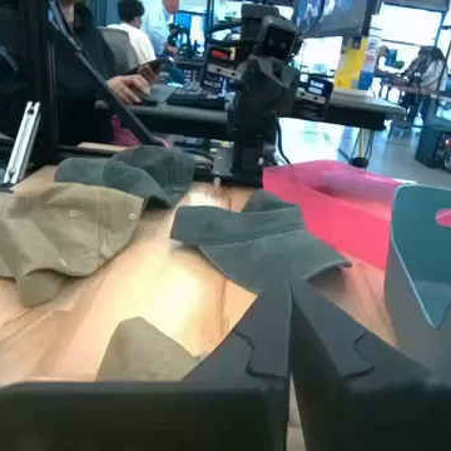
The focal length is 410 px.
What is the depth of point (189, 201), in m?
0.647
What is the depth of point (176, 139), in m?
1.024
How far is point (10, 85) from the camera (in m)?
0.703
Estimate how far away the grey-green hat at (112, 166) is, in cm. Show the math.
Physical size ≈ 18.7 cm
Edges: (71, 158), (190, 183)
Apparent size = √((190 - 71)² + (183 - 158)²) = 122 px
Depth = focal length × physical size / apparent size = 410 × 18.7 / 122 = 62.8 cm
